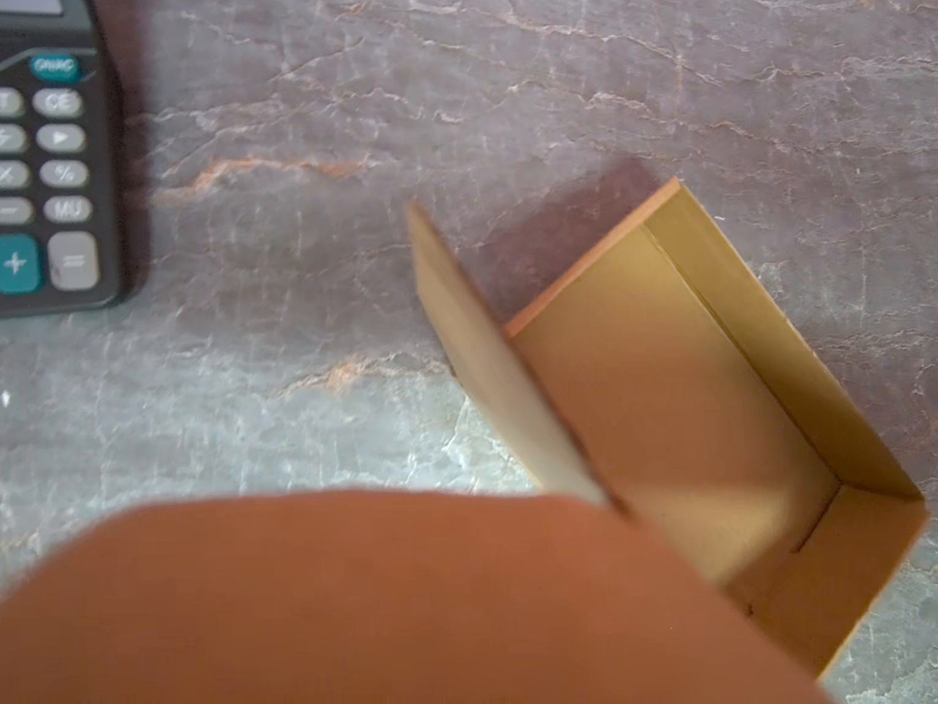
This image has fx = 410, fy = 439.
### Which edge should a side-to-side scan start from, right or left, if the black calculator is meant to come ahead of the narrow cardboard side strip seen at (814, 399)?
left

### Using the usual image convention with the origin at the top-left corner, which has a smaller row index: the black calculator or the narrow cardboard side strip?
the black calculator

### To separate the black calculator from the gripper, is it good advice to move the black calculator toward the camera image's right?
no

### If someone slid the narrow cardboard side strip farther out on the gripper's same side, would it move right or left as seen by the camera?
right

